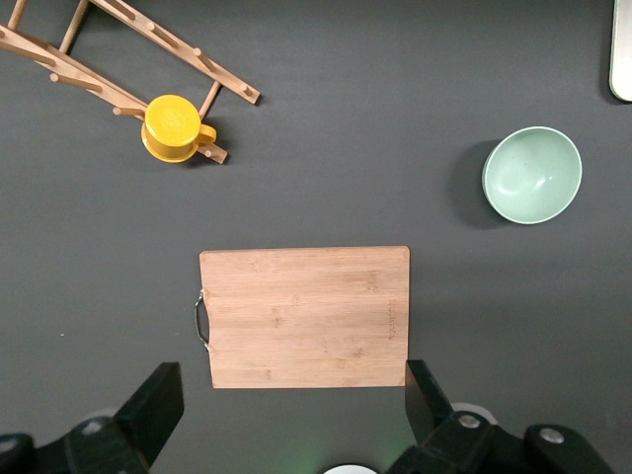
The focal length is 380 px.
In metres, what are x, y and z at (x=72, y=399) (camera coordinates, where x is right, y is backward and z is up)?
(-0.438, -0.675, -0.282)

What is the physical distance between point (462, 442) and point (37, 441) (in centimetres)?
87.0

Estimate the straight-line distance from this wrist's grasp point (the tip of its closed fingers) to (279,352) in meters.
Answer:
0.49

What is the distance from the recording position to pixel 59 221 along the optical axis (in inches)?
24.13

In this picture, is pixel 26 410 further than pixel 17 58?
Yes

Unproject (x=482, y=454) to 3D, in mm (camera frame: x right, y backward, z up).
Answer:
(40, -93, -52)

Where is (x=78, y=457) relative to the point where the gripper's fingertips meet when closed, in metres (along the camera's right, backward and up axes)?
(-0.048, 0.073, 0.010)

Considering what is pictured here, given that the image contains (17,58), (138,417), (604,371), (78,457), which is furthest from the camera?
(604,371)

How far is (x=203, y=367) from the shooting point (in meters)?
0.66

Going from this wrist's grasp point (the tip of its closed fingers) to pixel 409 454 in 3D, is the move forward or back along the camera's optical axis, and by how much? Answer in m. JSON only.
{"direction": "back", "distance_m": 0.079}

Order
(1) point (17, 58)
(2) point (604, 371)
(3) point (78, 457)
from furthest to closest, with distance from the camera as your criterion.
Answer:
(2) point (604, 371) > (1) point (17, 58) > (3) point (78, 457)

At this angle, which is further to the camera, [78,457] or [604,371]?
[604,371]

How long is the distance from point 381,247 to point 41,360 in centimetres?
61.7

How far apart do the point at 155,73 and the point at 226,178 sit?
0.605 ft

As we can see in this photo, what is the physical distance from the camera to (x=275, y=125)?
1.896ft

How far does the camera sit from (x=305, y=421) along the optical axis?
672 mm

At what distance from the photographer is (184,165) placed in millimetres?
592

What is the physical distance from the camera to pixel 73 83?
0.47 m

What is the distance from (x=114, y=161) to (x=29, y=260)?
22.5 cm

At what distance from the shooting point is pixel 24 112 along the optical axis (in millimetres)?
581

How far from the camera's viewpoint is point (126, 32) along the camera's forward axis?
0.56 m

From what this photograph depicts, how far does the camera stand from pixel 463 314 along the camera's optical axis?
2.060 ft

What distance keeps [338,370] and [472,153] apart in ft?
1.34

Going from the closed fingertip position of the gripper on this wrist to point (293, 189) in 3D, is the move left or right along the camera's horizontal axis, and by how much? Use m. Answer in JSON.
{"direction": "left", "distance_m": 0.029}

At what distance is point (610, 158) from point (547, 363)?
34.4 centimetres

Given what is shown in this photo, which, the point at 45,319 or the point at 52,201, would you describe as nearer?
the point at 52,201

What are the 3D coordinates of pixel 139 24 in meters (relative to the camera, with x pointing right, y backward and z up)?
(-0.233, -0.493, 0.282)
